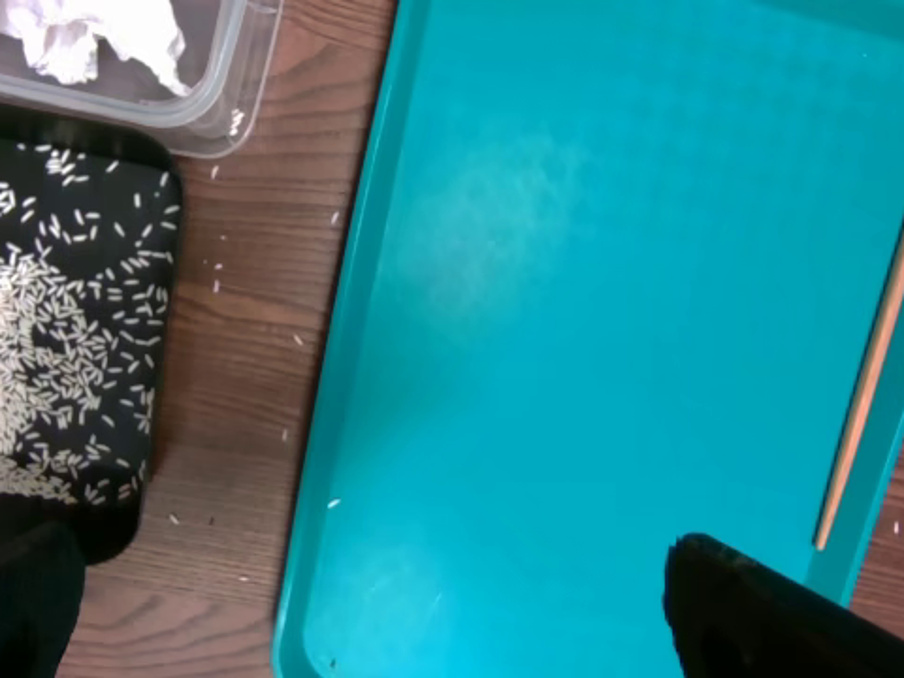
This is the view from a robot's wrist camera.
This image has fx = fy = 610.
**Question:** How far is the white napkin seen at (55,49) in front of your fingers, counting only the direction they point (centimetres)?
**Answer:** 20.0 cm

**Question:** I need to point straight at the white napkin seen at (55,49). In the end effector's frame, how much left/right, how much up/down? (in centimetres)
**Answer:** left: 12.9 cm, up: 7.0 cm

